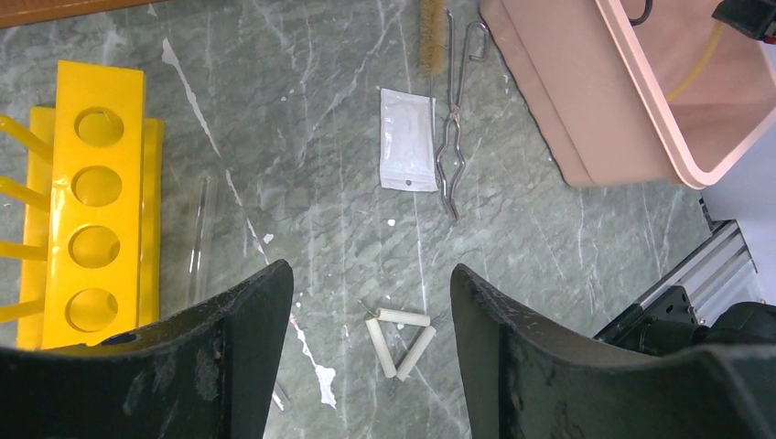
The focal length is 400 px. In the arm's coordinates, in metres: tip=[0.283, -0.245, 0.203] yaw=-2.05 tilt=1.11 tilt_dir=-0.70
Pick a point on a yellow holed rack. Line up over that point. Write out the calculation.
Yellow holed rack: pixel (87, 253)
Going straight down, the gripper lands at: (280, 280)
Error right in the picture ≈ -0.115 m
Error up in the picture ≈ 0.008 m
Picture right, in the arm's axes = (cos(yaw), sin(yaw)) = (cos(-2.05), sin(-2.05)) = (-0.461, -0.887)
Picture up, in the arm's axes = (-sin(yaw), cos(yaw)) = (0.887, -0.461)
Move = error right × picture right + error up × picture up = -0.115 × (-0.461, -0.887) + 0.008 × (0.887, -0.461) = (0.060, 0.098) m
Goal = tip + move = (0.283, -0.245) + (0.060, 0.098) = (0.343, -0.147) m
Distance to move = √(0.060² + 0.098²) = 0.115 m
Lined up to begin with (within 0.02 m)? 0.115 ≥ 0.02, so no
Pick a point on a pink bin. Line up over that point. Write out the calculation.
Pink bin: pixel (597, 68)
Going straight down, the gripper lands at: (280, 280)
Error right in the picture ≈ 0.246 m
Error up in the picture ≈ 0.192 m
Picture right, in the arm's axes = (cos(yaw), sin(yaw)) = (cos(-2.05), sin(-2.05)) = (-0.461, -0.887)
Picture up, in the arm's axes = (-sin(yaw), cos(yaw)) = (0.887, -0.461)
Move = error right × picture right + error up × picture up = 0.246 × (-0.461, -0.887) + 0.192 × (0.887, -0.461) = (0.057, -0.307) m
Goal = tip + move = (0.283, -0.245) + (0.057, -0.307) = (0.340, -0.552) m
Distance to move = √(0.057² + (-0.307)²) = 0.312 m
Lined up to begin with (within 0.02 m)? 0.312 ≥ 0.02, so no
